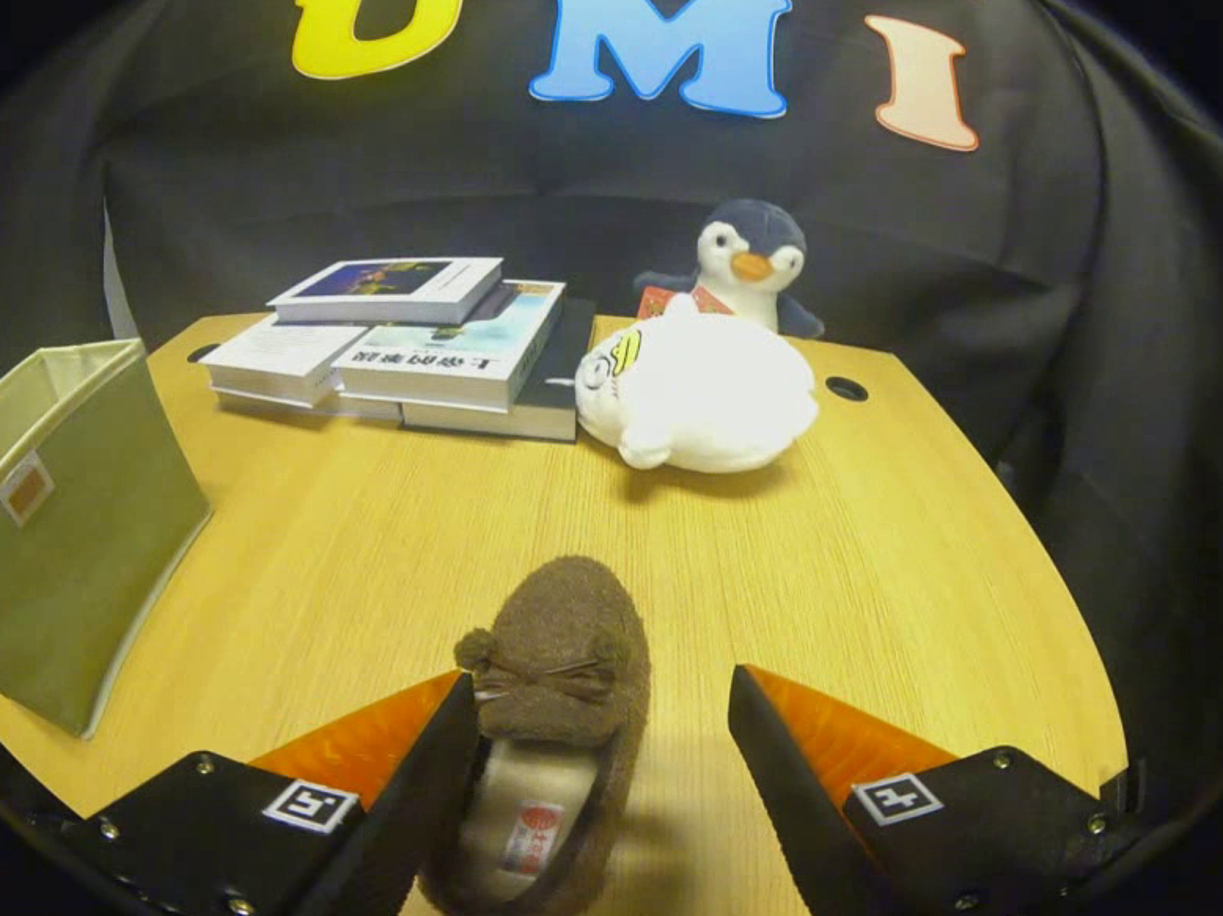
Compared with the penguin toy at 753,242, is the brown fuzzy shoe on the right or the left in the picture?
[A] right [B] left
B
The penguin toy at 753,242 doesn't move, so does the brown fuzzy shoe have to travel farther from the camera or closer to the camera to get to it?
[A] farther [B] closer
A
In comparison to the brown fuzzy shoe, how is the white plush toy at 690,384 placed relative to the camera: closer or farther?
[A] farther [B] closer
A
What vertical direction in the picture is the white plush toy at 690,384 from the penguin toy at 753,242, up or down?
[A] down [B] up
A
Would you say the white plush toy at 690,384 is narrower than 10 cm?
[A] Yes [B] No
B
